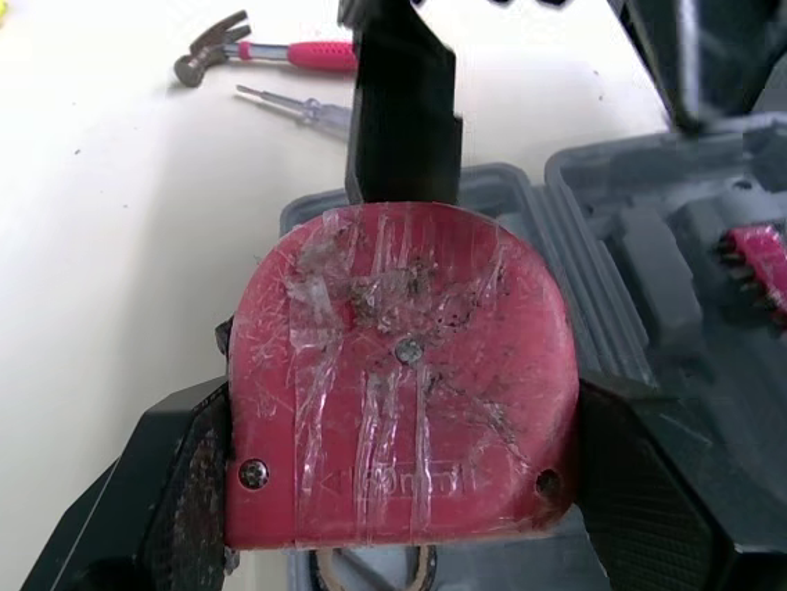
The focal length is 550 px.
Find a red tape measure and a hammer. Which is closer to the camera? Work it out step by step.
Red tape measure: at (403, 376), depth ≈ 8.8 cm
Hammer: at (247, 54), depth ≈ 37.4 cm
Comparison: 8.8 < 37.4
Closer to the camera: red tape measure
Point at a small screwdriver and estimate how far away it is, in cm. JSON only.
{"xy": [294, 107], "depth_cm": 33.8}
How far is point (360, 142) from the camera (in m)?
0.130
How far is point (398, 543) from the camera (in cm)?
8.2
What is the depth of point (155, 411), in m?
0.080
